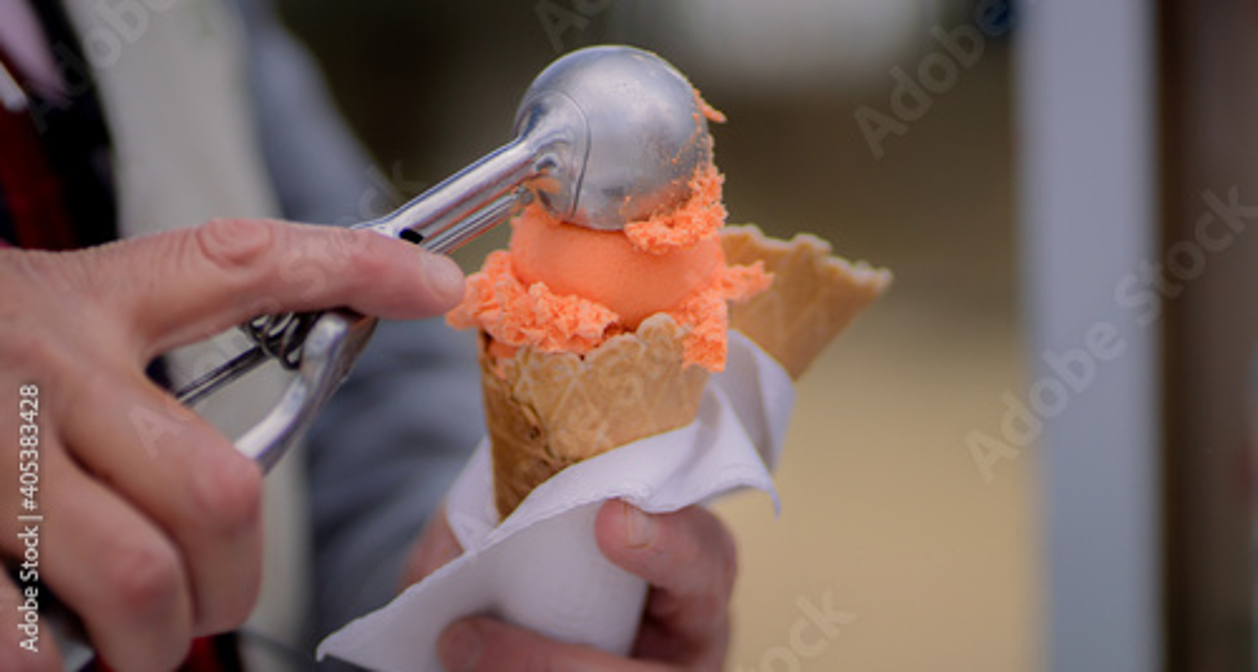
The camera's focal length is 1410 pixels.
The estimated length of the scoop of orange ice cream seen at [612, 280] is 7.7 centimeters.
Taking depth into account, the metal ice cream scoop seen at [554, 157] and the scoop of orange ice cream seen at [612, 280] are 3.7 centimeters apart.
